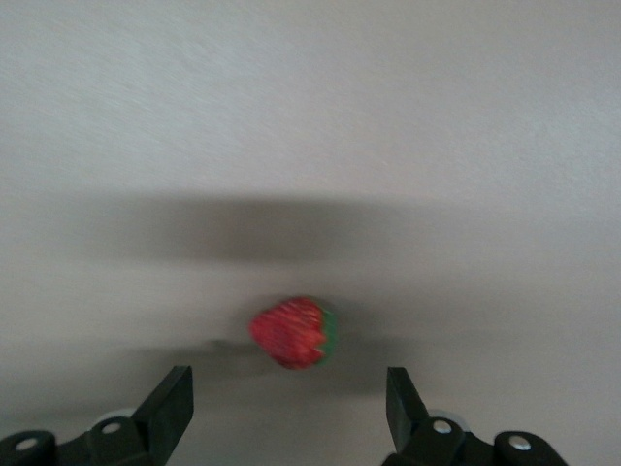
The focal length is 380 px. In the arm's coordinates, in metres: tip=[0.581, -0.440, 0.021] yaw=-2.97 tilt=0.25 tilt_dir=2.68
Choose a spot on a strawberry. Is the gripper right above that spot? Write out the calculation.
Strawberry: at (294, 330)
Spot straight below the gripper: (287, 368)
Offset right in the picture ≈ 0.004 m
Offset up in the picture ≈ 0.018 m
Picture right, in the arm's axes = (cos(yaw), sin(yaw)) = (cos(-2.97), sin(-2.97)) = (-0.985, -0.171)
Picture up, in the arm's axes = (-sin(yaw), cos(yaw)) = (0.171, -0.985)
Move = offset right × picture right + offset up × picture up = 0.004 × (-0.985, -0.171) + 0.018 × (0.171, -0.985) = (-0.001, -0.018) m
Target = tip + move = (0.581, -0.440) + (-0.001, -0.018) = (0.580, -0.458) m
Distance to move = √((-0.001)² + (-0.018)²) = 0.018 m
Lined up (within 0.02 m)? 0.018 < 0.02, so yes
